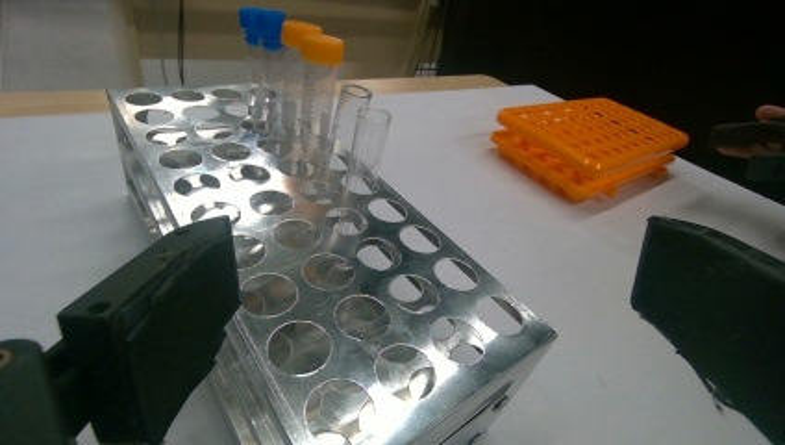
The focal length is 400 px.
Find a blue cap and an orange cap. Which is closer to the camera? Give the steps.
Blue cap: at (271, 19), depth: about 22.5 cm
Orange cap: at (319, 49), depth: about 19.3 cm
Compare the depths: 19.3 < 22.5
Closer to the camera: orange cap
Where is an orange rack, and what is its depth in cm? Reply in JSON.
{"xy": [584, 143], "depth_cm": 39.5}
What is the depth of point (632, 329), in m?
0.269
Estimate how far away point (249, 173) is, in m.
0.189
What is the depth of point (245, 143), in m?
0.210
